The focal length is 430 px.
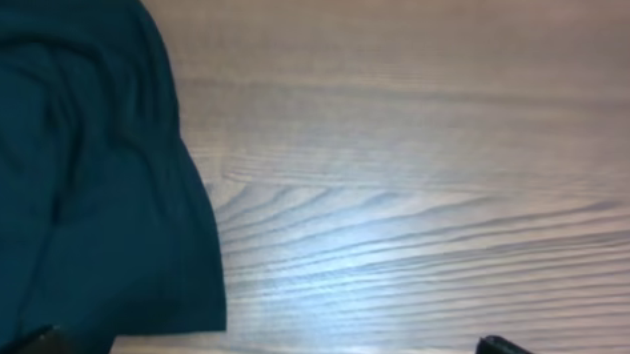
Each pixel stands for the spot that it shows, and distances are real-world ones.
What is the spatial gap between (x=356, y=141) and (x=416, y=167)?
0.173 ft

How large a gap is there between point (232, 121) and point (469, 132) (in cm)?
19.9

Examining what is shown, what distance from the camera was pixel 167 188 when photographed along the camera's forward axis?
1.010 ft

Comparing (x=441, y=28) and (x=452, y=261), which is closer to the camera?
(x=452, y=261)

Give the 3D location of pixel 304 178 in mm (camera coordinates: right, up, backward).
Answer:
(-9, -2, -345)

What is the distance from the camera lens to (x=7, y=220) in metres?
0.272

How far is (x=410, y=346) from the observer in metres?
0.320

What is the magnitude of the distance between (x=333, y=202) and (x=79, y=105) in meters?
0.207

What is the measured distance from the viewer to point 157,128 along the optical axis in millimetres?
313

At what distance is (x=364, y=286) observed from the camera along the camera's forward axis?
0.327 meters

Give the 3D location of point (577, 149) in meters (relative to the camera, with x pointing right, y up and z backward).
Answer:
(0.222, 0.023, -0.390)

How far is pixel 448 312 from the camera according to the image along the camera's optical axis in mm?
331

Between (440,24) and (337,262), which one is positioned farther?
(440,24)

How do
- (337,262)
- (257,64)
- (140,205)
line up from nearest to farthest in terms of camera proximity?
(140,205) < (337,262) < (257,64)

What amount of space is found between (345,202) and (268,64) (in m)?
0.135

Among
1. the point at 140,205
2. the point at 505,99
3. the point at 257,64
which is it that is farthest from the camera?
the point at 505,99

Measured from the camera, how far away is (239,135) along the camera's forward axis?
347 millimetres

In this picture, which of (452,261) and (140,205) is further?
(452,261)

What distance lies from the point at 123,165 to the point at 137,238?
0.055m

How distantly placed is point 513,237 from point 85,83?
35.4cm

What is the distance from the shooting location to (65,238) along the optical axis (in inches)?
11.16

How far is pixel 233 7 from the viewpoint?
0.381 metres

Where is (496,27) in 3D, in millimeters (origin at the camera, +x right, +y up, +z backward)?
(163, 136, -415)
